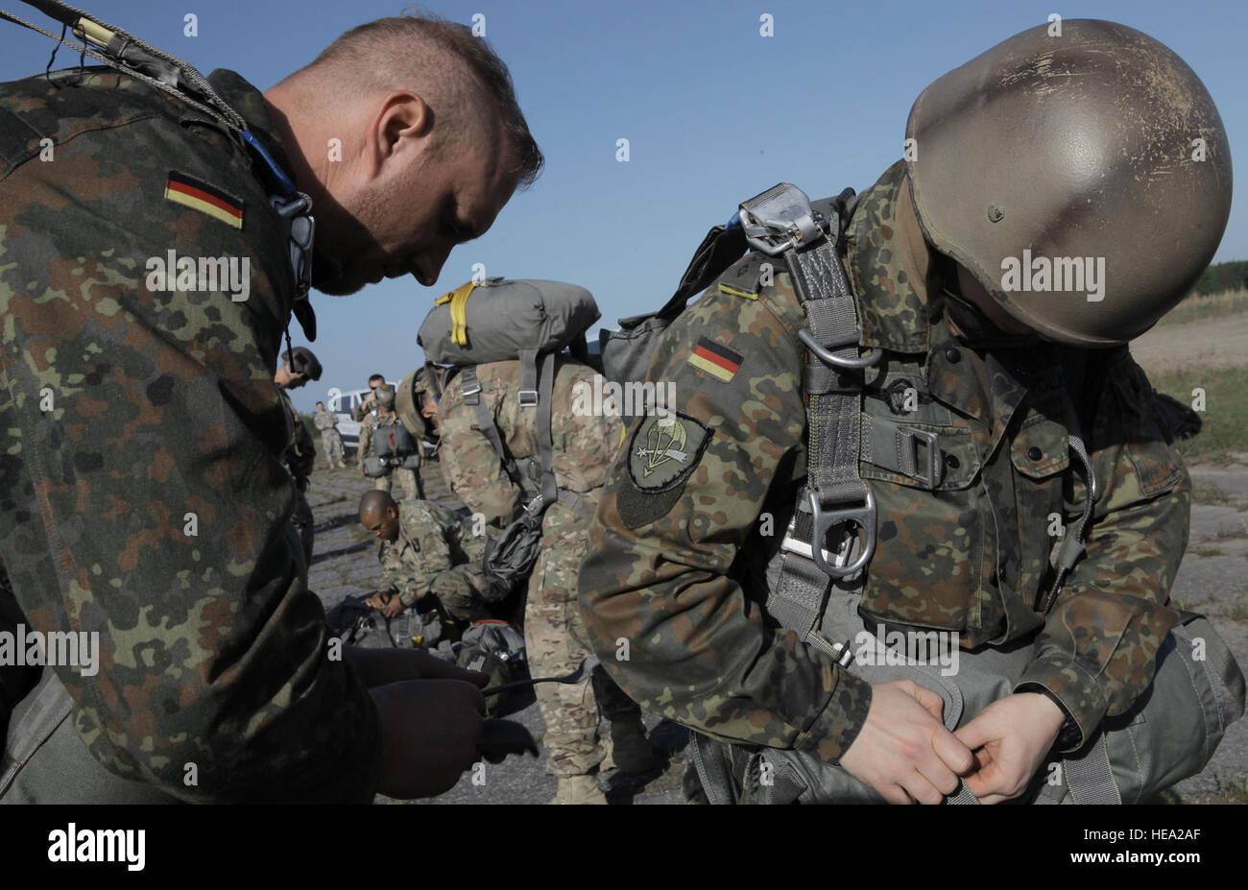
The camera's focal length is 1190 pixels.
The harness buckle at (779, 220) lies at roughly 1099mm from the camera.
The brown combat helmet at (1073, 176) is at a depth of 1017mm.
The soldier wearing brown helmet at (936, 458) sits 1085mm from the camera.
The range from the camera to the point at (38, 563) is 742mm.
The distance between the lens and the point at (765, 215) is 1105mm.
The camera sees the point at (1114, 372) at a depth of 1229mm.
